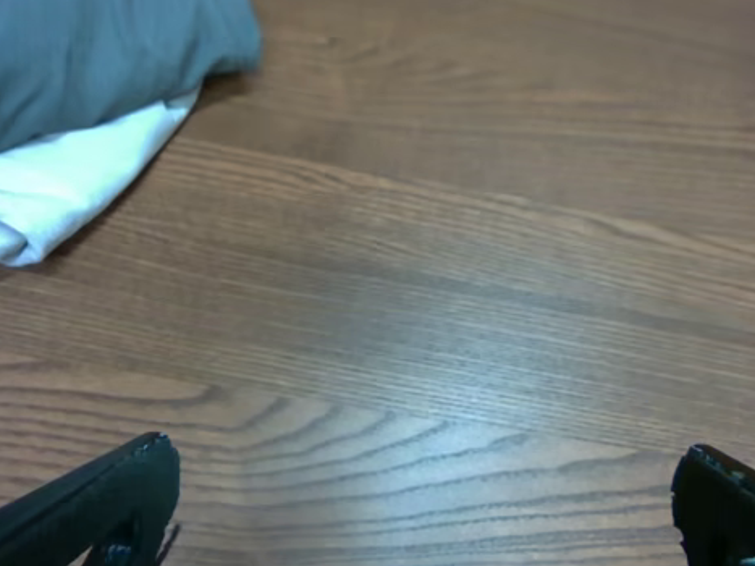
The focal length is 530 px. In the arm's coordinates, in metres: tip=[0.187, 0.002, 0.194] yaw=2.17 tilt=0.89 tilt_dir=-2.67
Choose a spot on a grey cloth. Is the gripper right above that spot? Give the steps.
Grey cloth: at (42, 59)
Going straight down, the gripper lands at: (365, 495)
Gap right in the image ~ -0.188 m
Gap up in the image ~ 0.208 m
Image right, in the arm's axes = (cos(yaw), sin(yaw)) = (cos(2.17), sin(2.17)) = (-0.564, 0.826)
Image up, in the arm's axes = (-sin(yaw), cos(yaw)) = (-0.826, -0.564)
Move = gap right * image right + gap up * image up = -0.188 * (-0.564, 0.826) + 0.208 * (-0.826, -0.564) = (-0.066, -0.273) m
Target = tip + move = (0.187, 0.002) + (-0.066, -0.273) = (0.121, -0.271) m
Distance to move = sqrt((-0.066)**2 + (-0.273)**2) = 0.281 m
Lined up (within 0.02 m)? 0.281 >= 0.02, so no
